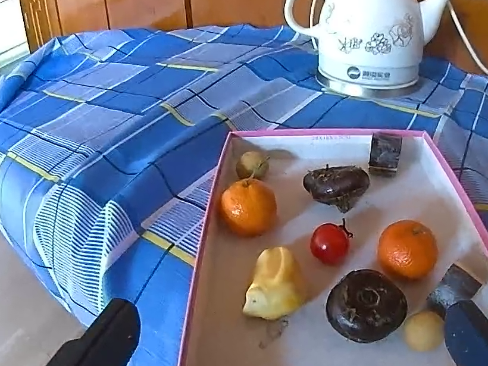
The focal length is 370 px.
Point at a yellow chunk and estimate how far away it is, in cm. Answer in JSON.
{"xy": [274, 283], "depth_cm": 19.4}
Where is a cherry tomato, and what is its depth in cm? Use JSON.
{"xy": [329, 245], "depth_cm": 23.2}
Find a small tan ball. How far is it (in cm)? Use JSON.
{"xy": [422, 331], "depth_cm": 17.9}
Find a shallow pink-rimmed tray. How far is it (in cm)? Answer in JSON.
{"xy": [205, 257], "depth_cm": 22.3}
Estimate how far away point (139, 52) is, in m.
0.67
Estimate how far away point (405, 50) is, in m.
0.43
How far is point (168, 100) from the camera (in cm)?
42.6
